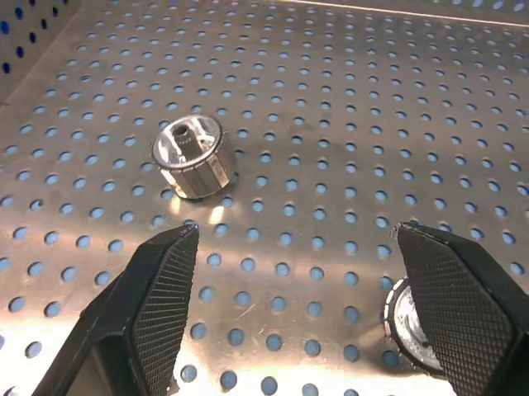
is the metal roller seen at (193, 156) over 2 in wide no
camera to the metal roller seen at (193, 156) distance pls approximately 5.9 in
